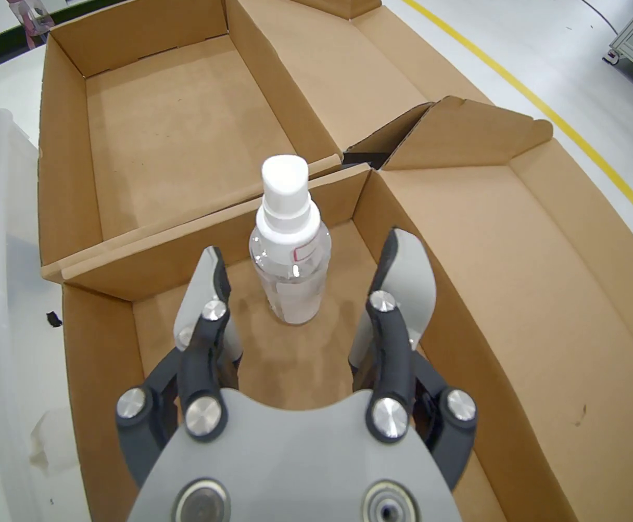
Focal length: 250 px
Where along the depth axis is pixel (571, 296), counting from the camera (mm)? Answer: About 194 millimeters from the camera.
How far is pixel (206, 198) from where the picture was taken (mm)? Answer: 235 millimeters, roughly.
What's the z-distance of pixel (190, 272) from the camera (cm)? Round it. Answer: It's roughly 20 centimeters from the lens.
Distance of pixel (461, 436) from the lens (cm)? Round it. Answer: 7 centimeters from the camera.
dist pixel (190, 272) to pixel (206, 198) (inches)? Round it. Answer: 3 inches
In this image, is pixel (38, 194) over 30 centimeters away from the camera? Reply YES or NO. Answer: NO
